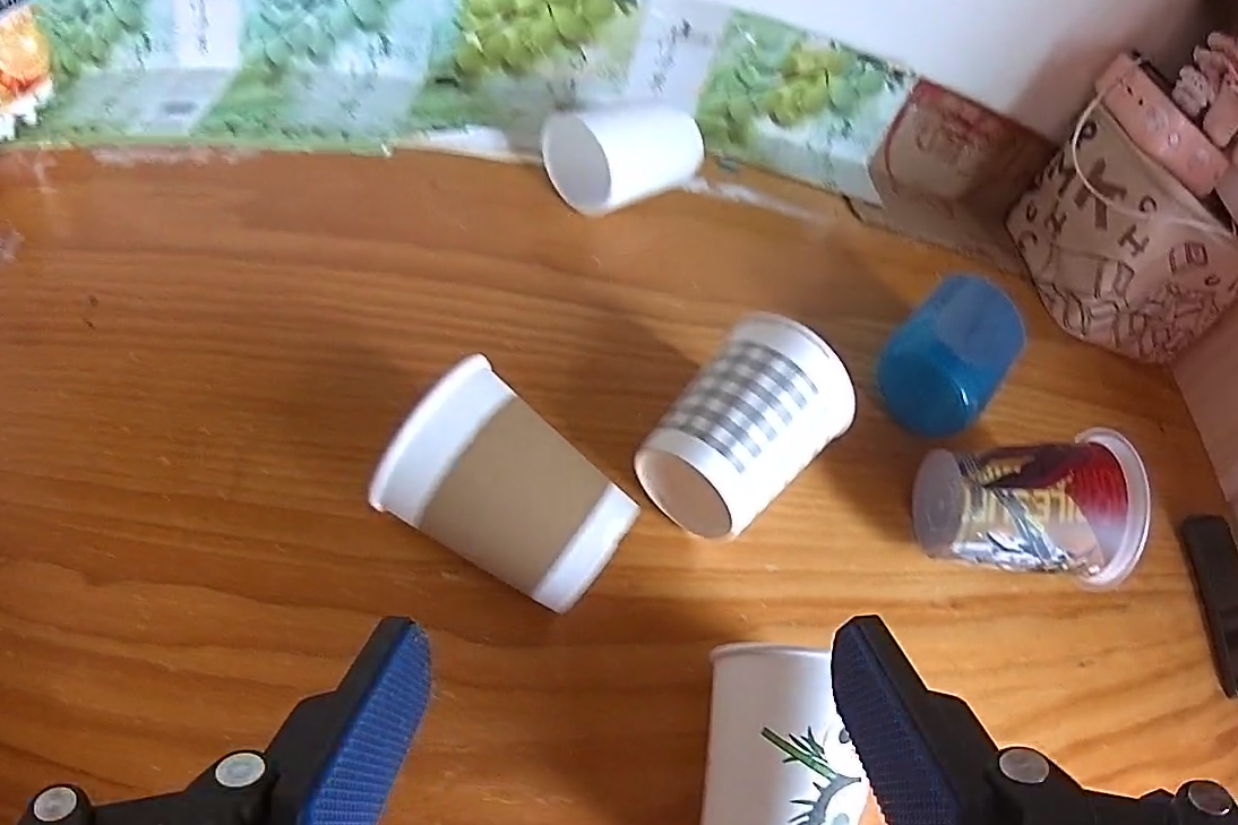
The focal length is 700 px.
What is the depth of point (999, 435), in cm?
40.6
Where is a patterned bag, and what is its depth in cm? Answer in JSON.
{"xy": [1131, 256], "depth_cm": 42.5}
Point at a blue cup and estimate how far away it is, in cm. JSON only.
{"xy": [950, 369], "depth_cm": 34.5}
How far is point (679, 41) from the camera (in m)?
0.448
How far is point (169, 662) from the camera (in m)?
0.223
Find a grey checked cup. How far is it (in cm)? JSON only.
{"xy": [741, 428], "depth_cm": 27.8}
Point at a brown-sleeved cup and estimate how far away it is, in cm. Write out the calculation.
Pixel: (503, 483)
Endpoints: (407, 418), (608, 561)
Apparent span = √((608 - 407)² + (561 - 418)²) = 247 px
Real span ≈ 8.6 cm
Distance = focal length · real span / apparent span = 700 · 8.6 / 247 = 24.4 cm
